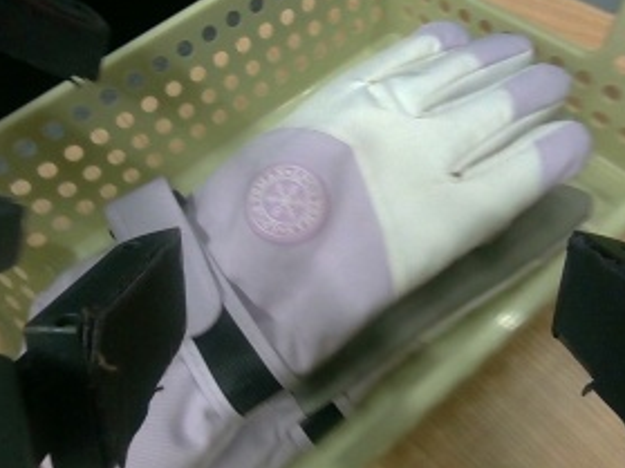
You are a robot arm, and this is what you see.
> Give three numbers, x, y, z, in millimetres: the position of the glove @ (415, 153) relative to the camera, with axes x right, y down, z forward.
35, -31, 180
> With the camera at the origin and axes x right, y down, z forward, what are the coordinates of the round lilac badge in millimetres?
-12, -11, 174
